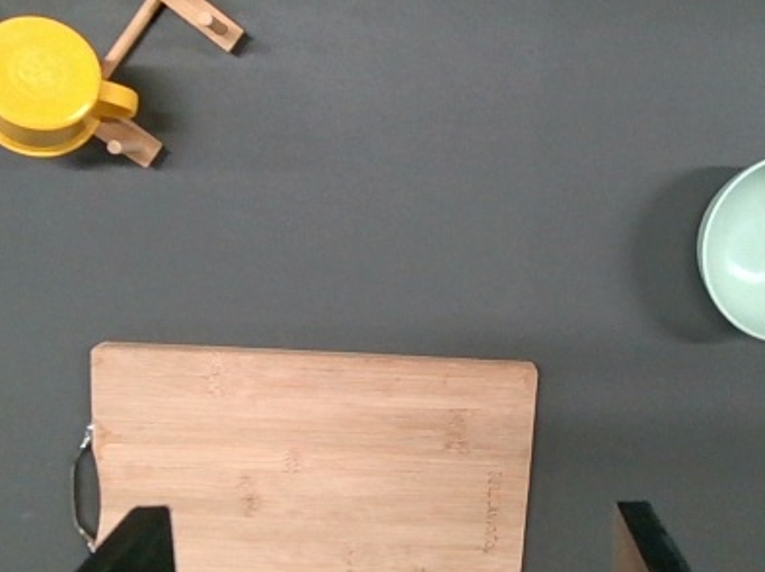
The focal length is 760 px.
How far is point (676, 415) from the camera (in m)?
0.592
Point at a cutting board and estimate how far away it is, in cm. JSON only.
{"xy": [345, 491], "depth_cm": 57.8}
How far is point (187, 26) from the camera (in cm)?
53.1
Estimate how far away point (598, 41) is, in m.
0.547
